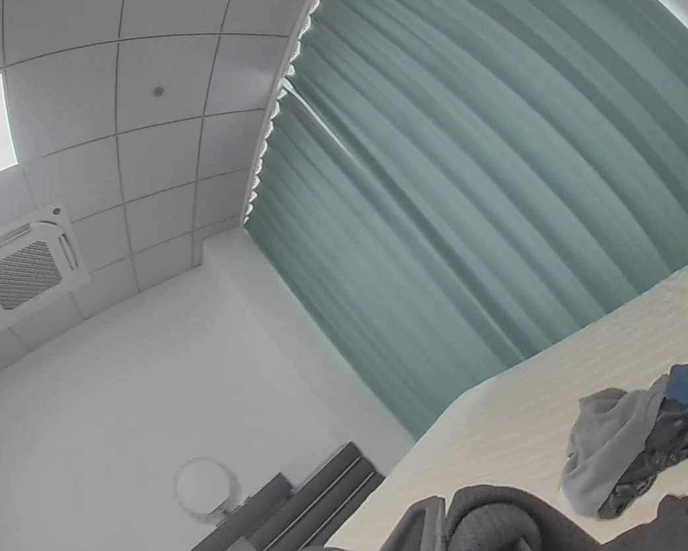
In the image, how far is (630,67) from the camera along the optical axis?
96.5cm

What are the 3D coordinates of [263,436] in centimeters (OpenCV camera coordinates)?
(-78.8, 141.3, 295.8)

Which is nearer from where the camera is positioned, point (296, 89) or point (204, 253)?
point (296, 89)

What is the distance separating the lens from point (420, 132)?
1.83m

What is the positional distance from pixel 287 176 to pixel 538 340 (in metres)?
2.28

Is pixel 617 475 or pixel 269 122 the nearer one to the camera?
pixel 617 475

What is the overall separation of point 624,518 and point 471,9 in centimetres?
197.1

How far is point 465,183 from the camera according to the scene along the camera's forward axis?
1.73 meters

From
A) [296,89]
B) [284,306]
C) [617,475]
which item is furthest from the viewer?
[284,306]

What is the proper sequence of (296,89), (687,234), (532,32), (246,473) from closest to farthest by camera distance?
(687,234) → (532,32) → (296,89) → (246,473)

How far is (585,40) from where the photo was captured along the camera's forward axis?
106.1 centimetres

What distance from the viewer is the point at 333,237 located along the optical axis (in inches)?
106.88

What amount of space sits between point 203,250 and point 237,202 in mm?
639

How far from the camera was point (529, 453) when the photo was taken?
70.1 cm

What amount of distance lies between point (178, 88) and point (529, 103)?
2046mm

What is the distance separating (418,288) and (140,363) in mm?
2626

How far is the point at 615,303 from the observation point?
1.30 m

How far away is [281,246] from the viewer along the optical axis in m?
3.36

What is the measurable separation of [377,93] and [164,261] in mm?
2514

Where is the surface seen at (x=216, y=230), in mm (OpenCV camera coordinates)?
(-1291, -461, 3533)

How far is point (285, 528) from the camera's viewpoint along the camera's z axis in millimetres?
2299

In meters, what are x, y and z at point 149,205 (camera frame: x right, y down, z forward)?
(-1.554, -0.569, 2.679)

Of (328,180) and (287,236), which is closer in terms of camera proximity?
(328,180)
